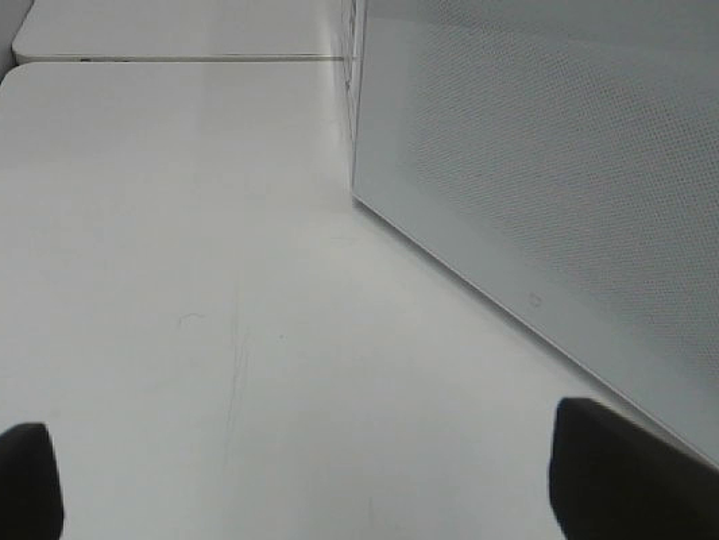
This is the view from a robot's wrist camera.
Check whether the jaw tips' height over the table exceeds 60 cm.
No.

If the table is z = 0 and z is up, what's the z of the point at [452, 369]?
0.0 cm.

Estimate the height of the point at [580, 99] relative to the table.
17.8 cm.

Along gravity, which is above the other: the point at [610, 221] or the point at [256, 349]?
The point at [610, 221].

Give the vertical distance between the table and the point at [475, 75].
16.2 cm.

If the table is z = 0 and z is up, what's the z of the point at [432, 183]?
7.0 cm.

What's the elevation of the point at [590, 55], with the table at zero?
20.1 cm.

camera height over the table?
36.9 cm.

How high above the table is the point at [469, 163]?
10.4 cm.

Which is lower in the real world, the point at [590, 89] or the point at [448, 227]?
The point at [448, 227].

